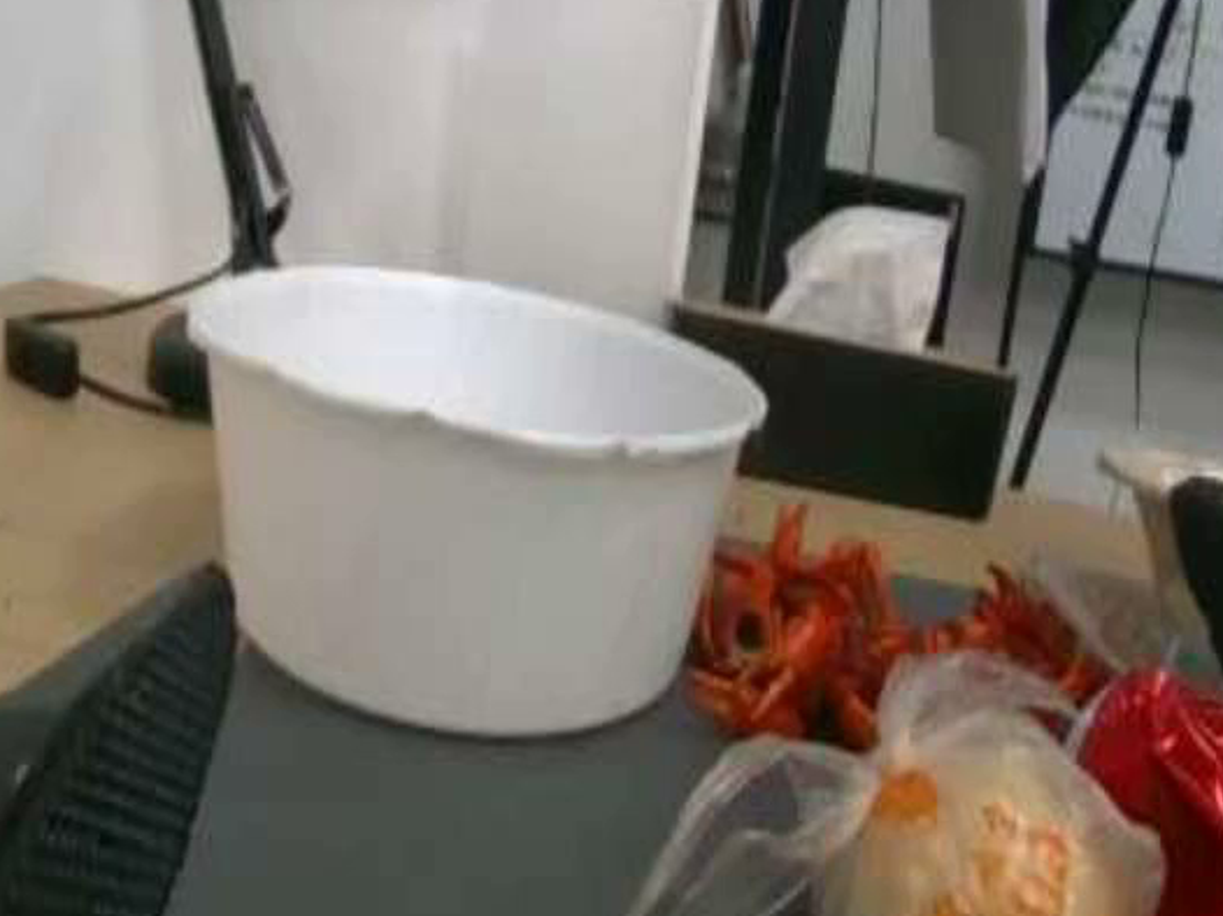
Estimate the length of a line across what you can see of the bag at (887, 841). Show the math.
Real size ≈ 12.4 cm
Opposite edges: (681, 811), (1160, 881)
Size in the image = √((1160 − 681)² + (881 − 811)²) = 484 px
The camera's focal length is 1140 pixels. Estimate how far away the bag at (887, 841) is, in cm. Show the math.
Depth = focal length × real size / size in the image = 1140 × 12.4 / 484 = 29.2 cm
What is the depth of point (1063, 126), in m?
2.477
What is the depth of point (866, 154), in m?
2.682
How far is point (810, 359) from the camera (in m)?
0.722
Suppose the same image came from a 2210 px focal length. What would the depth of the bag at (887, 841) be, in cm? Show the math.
Depth = focal length × real size / size in the image = 2210 × 12.4 / 484 = 56.6 cm
